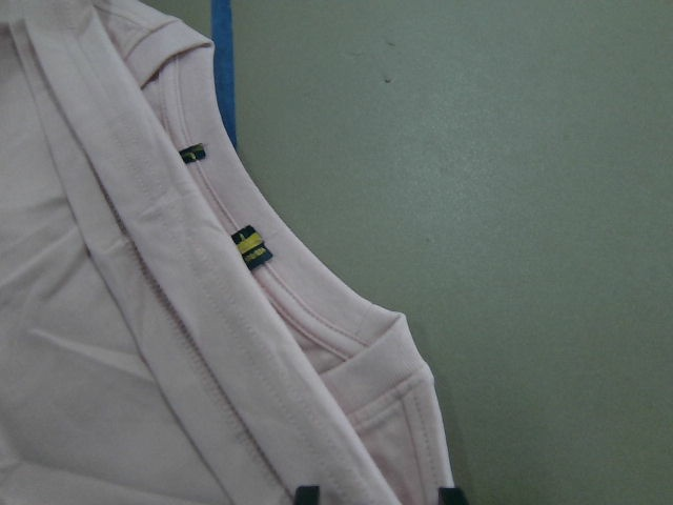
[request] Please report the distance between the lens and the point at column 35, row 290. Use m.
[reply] roughly 0.187 m
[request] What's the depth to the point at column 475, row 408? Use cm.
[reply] roughly 17.0 cm
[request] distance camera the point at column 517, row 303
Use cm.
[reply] roughly 18.4 cm
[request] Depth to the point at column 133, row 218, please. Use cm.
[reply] roughly 18.8 cm
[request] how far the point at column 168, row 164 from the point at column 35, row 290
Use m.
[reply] roughly 0.070 m
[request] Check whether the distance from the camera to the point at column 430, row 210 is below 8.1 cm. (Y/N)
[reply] N
